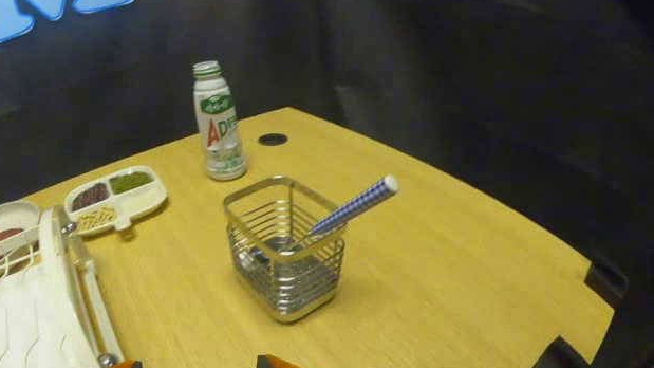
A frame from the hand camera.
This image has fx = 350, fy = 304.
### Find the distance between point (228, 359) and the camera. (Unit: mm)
Maybe 232 mm.

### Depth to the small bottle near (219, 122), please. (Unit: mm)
I'd say 445 mm.

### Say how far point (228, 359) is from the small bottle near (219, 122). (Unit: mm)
About 340 mm, straight-line.

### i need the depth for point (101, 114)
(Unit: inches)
It's 24.5 in away.

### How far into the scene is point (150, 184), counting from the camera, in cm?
Somewhere near 46.0 cm.

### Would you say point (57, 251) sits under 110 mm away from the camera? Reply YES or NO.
NO

